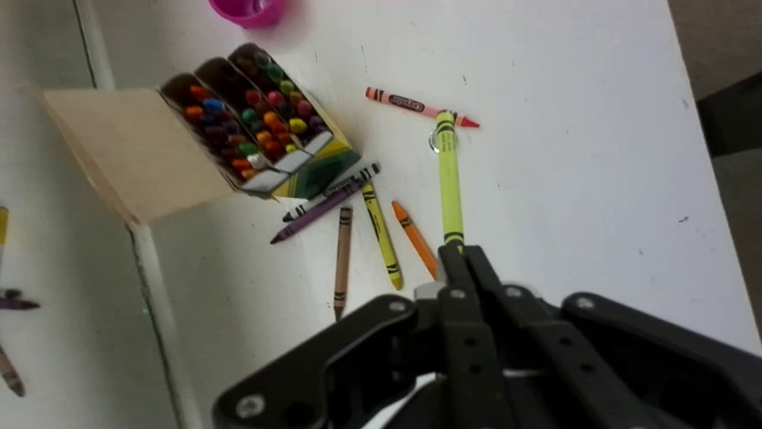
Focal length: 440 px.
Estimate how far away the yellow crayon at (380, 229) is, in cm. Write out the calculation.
Physical size ≈ 8.7 cm
Edge pixels: (365, 183), (400, 289)
Apparent size = sqrt((400 - 365)^2 + (289 - 183)^2) = 112 px
Depth = focal length * physical size / apparent size = 440 * 8.7 / 112 = 34.2 cm
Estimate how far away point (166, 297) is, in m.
0.377
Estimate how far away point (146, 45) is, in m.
0.374
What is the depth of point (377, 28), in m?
0.350
